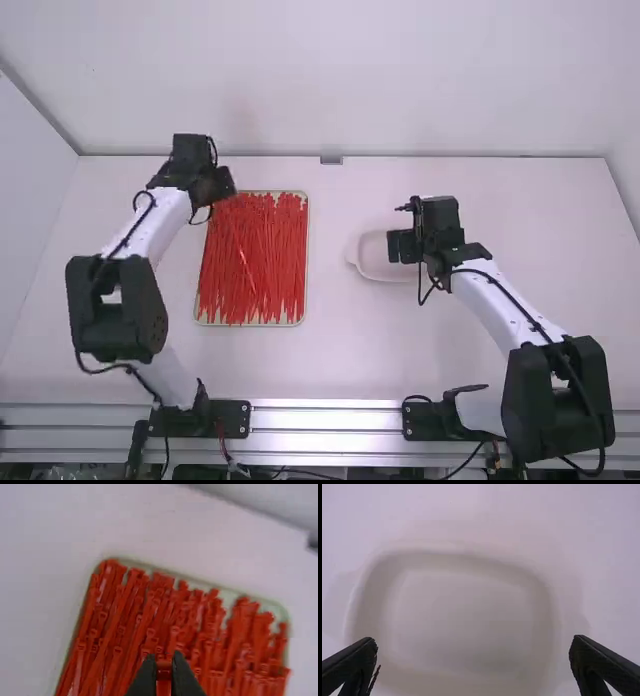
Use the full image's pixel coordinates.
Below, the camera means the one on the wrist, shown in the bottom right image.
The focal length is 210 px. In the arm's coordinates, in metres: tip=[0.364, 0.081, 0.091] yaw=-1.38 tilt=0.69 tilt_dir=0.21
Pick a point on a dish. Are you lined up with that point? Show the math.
Dish: pixel (461, 607)
Spot straight below the gripper: (477, 634)
Gap right in the image ≈ -0.016 m
Gap up in the image ≈ 0.028 m
Image right, in the arm's axes = (cos(yaw), sin(yaw)) = (cos(-1.38), sin(-1.38)) = (0.190, -0.982)
Image up, in the arm's axes = (-sin(yaw), cos(yaw)) = (0.982, 0.190)
Move = gap right × image right + gap up × image up = -0.016 × (0.190, -0.982) + 0.028 × (0.982, 0.190) = (0.024, 0.021) m
New position = tip + move = (0.364, 0.081) + (0.024, 0.021) = (0.388, 0.102) m
Distance to move = √(0.024² + 0.021²) = 0.032 m
Lined up (within 0.02 m)? 0.032 ≥ 0.02, so no
